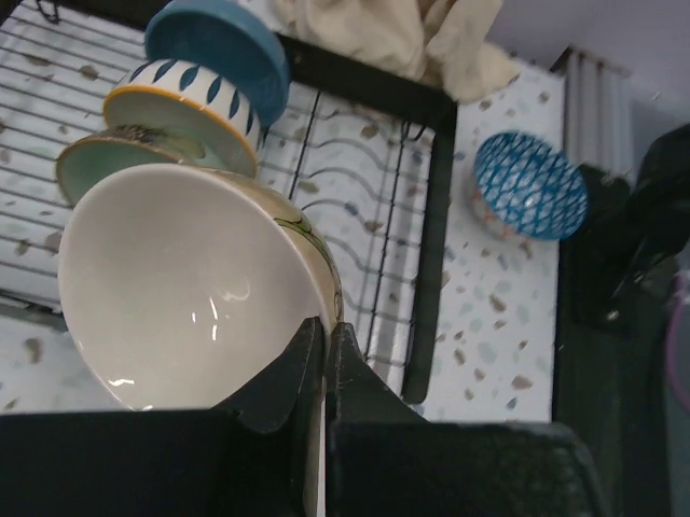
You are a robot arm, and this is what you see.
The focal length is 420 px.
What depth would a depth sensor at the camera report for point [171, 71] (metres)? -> 0.268 meters
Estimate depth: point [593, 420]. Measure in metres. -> 0.373 meters
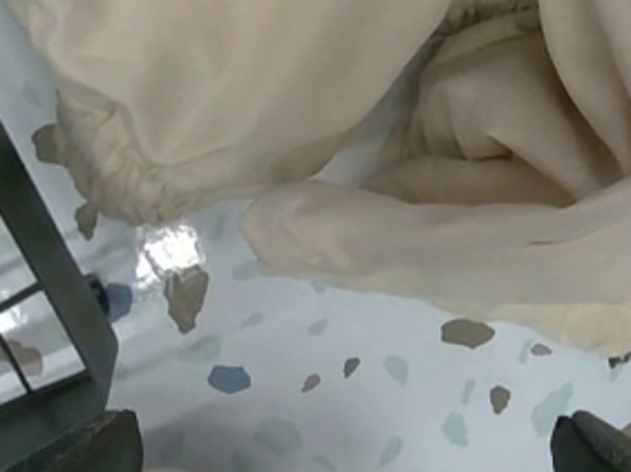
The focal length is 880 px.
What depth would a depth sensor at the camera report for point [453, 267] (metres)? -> 0.219 meters
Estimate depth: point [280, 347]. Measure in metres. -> 0.331 meters
